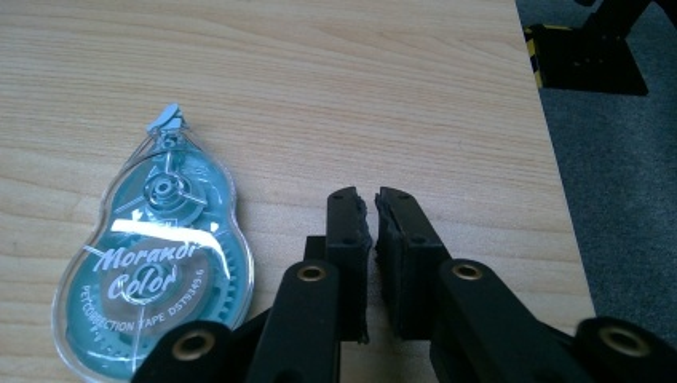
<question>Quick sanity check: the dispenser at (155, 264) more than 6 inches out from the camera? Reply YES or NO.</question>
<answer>NO</answer>
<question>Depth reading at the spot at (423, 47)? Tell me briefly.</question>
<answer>Close to 6.8 inches.</answer>
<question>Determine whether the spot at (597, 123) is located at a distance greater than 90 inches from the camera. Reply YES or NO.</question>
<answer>NO</answer>
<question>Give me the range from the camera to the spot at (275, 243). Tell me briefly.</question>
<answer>It's 4.6 inches away.</answer>
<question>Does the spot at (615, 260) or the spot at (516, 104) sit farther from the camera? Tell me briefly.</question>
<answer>The spot at (615, 260) is deeper.</answer>
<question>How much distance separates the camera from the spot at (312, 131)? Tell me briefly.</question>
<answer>The spot at (312, 131) sits about 5.6 inches away.</answer>
